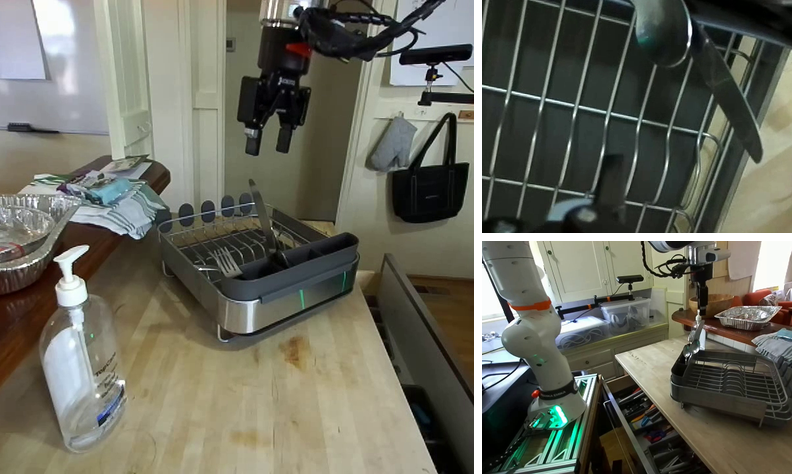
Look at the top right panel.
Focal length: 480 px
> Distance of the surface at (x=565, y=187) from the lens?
Its depth is about 0.474 m.
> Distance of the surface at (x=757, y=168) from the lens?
Its depth is about 0.547 m.
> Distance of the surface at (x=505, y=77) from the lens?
Its depth is about 0.430 m.
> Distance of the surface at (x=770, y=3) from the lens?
Its depth is about 0.336 m.
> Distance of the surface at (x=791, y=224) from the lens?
Its depth is about 0.580 m.
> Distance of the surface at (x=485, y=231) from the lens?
Its depth is about 0.109 m.
